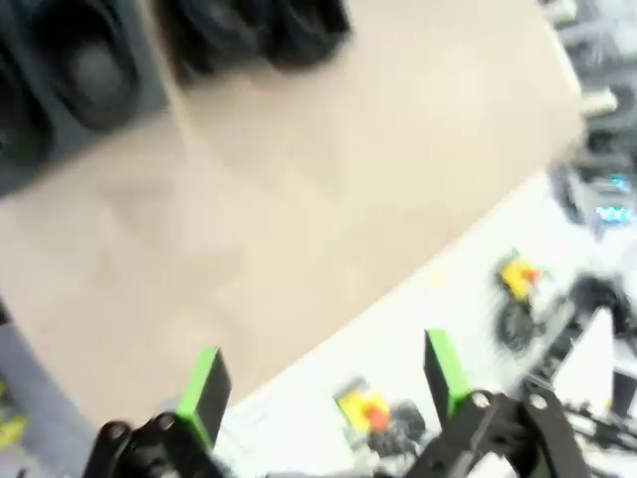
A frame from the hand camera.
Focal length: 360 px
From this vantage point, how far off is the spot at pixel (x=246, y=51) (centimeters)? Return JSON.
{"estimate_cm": 28.6}
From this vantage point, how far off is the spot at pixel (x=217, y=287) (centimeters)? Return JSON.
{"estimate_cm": 42.1}
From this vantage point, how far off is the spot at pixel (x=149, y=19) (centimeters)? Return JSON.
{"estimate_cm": 34.9}
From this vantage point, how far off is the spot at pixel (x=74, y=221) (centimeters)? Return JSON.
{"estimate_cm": 34.3}
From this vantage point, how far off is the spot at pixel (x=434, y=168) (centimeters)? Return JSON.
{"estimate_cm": 53.9}
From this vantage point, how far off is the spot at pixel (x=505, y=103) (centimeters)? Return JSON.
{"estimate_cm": 60.3}
